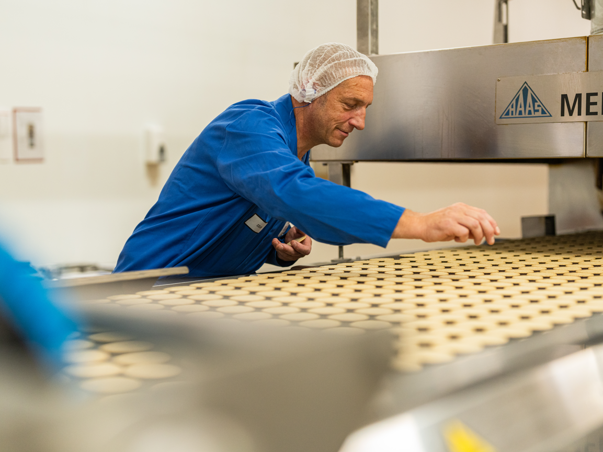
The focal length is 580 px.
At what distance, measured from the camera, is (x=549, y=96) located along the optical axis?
1.58m

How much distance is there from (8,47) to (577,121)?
7.45 feet

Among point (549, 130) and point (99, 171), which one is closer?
point (549, 130)

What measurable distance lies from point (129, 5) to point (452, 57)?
1870mm

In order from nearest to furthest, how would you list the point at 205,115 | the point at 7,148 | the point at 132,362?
the point at 132,362 → the point at 7,148 → the point at 205,115

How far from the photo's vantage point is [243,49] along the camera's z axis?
3.41 meters

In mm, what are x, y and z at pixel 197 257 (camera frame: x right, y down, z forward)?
(-286, 88, 1609)

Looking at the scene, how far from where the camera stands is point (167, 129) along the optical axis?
10.2 feet

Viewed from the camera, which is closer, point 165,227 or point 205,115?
point 165,227

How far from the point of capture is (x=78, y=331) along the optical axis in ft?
2.42

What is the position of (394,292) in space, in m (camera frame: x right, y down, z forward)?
(0.16, 0.12, 1.03)

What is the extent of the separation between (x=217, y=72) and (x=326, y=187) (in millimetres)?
2310

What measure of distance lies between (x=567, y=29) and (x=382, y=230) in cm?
552

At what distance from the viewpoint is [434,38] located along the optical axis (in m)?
4.62

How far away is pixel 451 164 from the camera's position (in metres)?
5.07

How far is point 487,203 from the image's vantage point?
5.42 meters

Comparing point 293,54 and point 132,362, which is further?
point 293,54

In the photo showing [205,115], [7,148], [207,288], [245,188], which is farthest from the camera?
[205,115]

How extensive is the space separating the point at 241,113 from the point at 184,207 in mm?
329

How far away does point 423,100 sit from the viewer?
1.78 m

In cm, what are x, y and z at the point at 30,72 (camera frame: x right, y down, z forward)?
(-121, -69, 259)

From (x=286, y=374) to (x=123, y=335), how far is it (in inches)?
9.9

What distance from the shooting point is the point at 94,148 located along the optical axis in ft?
9.24
